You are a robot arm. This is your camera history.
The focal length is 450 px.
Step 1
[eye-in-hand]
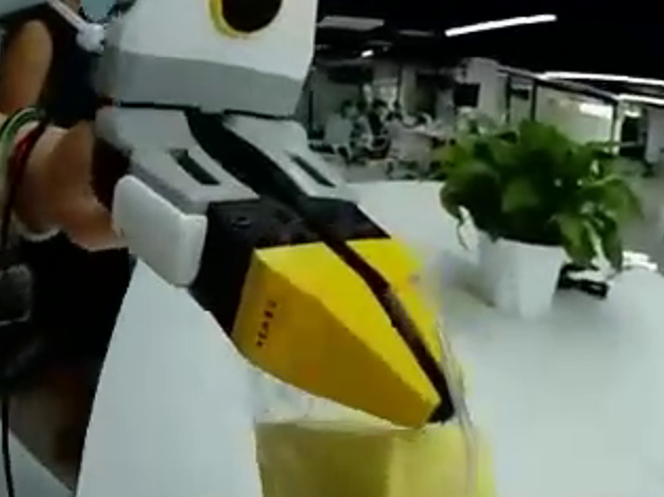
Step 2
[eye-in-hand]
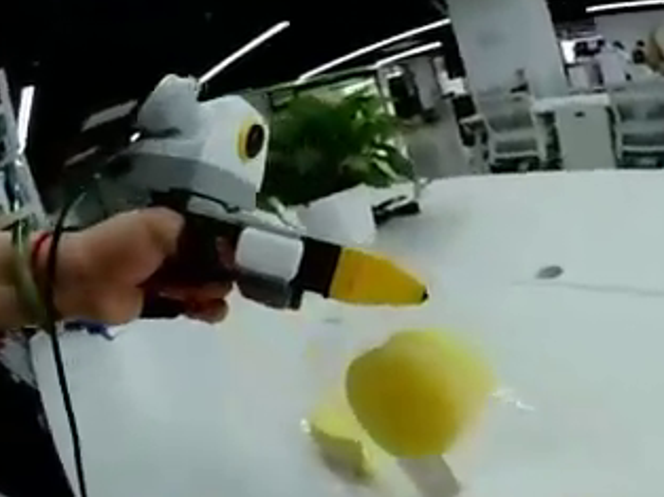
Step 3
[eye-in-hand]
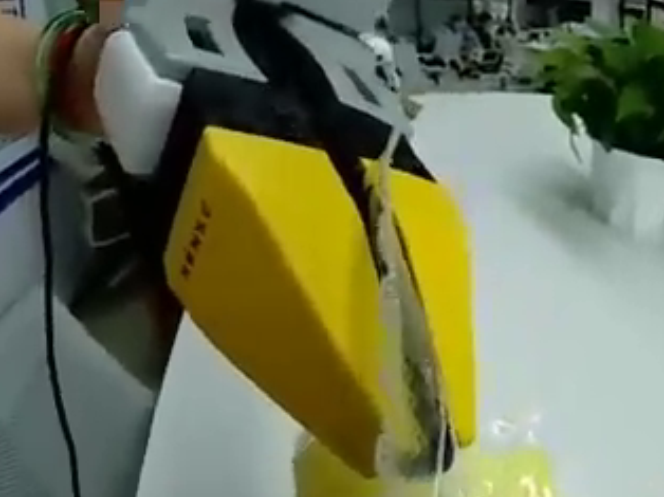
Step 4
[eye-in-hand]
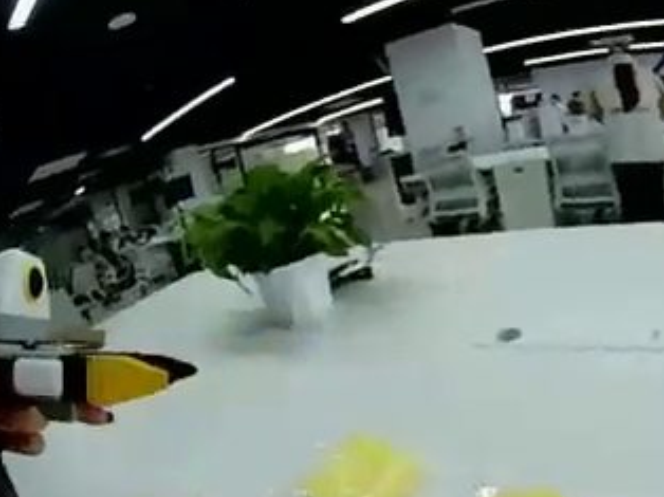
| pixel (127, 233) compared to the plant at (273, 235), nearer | the plant at (273, 235) |
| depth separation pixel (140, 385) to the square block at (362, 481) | 11.5 cm |
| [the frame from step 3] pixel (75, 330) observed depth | 35.5 cm |
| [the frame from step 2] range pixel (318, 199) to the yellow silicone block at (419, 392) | 63.9 cm |
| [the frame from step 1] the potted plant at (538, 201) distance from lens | 59.2 cm |
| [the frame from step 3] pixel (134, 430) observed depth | 36.7 cm |
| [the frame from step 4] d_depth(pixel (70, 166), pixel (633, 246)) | 466.3 cm |
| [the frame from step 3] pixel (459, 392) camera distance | 5.8 cm |
